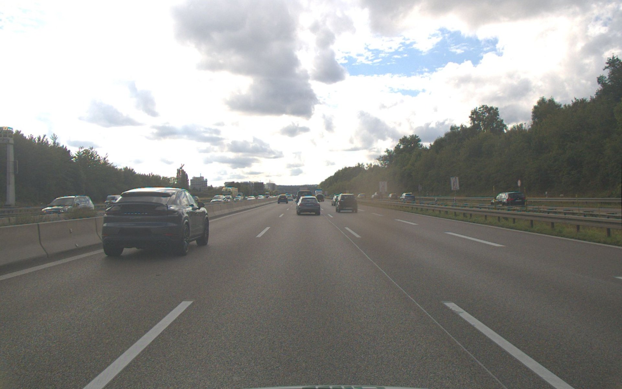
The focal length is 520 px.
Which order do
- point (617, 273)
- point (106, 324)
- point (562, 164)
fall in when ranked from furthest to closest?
point (562, 164) > point (617, 273) > point (106, 324)

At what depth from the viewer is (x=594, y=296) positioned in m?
7.69

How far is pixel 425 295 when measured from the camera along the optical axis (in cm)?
773

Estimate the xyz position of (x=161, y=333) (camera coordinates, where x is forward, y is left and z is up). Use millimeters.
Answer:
(5743, 1696, -1487)

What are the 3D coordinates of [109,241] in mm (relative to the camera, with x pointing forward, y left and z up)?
(10493, 4147, -953)

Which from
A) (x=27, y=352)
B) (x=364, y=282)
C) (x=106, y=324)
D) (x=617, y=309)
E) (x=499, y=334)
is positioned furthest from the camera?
(x=364, y=282)

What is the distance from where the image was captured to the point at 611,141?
150 feet

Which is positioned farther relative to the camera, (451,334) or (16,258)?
(16,258)

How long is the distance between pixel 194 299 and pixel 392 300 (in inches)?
113

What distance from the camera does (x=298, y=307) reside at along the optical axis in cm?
707

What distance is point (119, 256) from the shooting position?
36.3 feet

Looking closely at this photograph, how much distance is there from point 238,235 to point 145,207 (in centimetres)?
850

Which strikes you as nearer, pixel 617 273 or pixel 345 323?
pixel 345 323

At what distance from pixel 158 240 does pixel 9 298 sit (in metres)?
3.34

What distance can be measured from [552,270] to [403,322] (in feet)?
17.8

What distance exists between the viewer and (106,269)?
10831mm

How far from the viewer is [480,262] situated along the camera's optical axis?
37.2 feet

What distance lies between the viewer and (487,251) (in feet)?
44.1

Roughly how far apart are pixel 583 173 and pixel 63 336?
182 ft

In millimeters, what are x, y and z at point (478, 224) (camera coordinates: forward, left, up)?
(24589, -7622, -1499)

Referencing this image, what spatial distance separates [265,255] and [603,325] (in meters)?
8.29

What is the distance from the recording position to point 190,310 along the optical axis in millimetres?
6906

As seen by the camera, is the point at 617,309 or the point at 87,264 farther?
the point at 87,264
